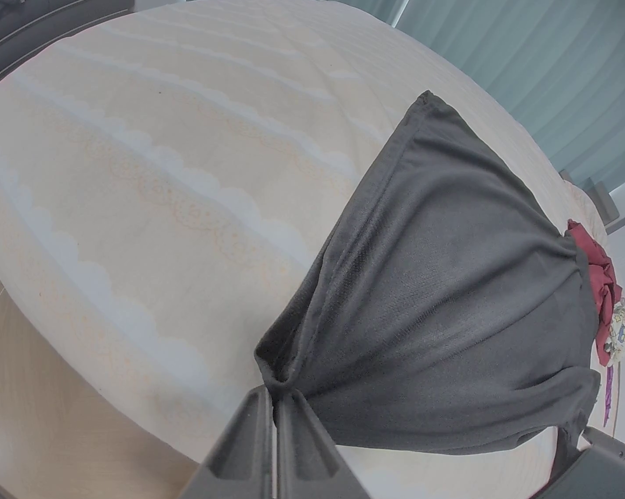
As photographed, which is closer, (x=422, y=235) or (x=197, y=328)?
(x=197, y=328)

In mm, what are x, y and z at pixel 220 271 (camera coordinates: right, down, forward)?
(-42, 10, 100)

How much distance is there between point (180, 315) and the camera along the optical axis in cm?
8.5

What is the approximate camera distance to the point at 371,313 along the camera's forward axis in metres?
0.109

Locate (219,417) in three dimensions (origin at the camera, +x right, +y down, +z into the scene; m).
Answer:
(-0.036, 0.069, 0.074)

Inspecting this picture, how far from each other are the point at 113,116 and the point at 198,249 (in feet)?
0.441

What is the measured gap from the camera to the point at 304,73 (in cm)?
21.9

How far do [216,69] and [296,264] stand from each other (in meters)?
0.211

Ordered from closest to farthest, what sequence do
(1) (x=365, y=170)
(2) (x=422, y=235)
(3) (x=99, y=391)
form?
(3) (x=99, y=391)
(2) (x=422, y=235)
(1) (x=365, y=170)

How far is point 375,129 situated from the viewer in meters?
0.204

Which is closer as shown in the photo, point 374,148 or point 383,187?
point 383,187

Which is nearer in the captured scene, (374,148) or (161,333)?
(161,333)

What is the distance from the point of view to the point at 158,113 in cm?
13.0

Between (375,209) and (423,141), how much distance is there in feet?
0.409

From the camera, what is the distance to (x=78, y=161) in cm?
9.3

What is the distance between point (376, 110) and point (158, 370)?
0.919 feet

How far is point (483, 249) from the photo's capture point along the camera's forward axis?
0.172 meters

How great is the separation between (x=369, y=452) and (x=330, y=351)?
0.186 feet

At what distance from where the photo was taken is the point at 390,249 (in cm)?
12.8

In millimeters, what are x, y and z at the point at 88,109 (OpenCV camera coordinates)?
(-168, -119, 111)

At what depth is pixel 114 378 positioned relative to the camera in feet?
0.220

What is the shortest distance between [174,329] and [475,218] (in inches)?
9.27

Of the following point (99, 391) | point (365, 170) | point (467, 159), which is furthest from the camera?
point (467, 159)
